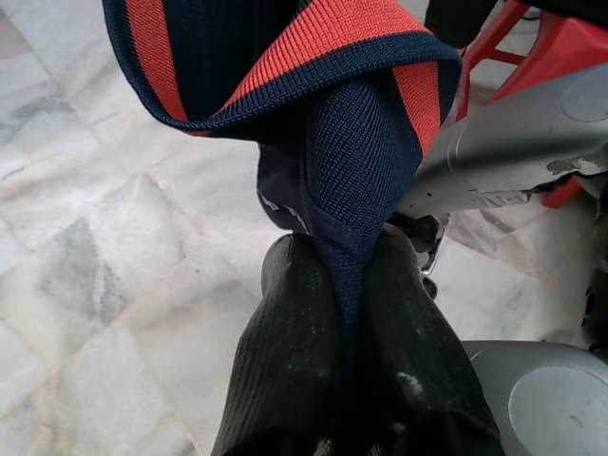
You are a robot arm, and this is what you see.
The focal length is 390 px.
Prompt: Distance of the spot at (414, 20) from the lens? Round it.
Response: about 7 cm

Prompt: How far off is the spot at (6, 270) from whoever took this picture? Round it.
Response: about 81 cm

Prompt: From the viewpoint of this shot, is the spot at (311, 164) under 4 cm away?
Response: no

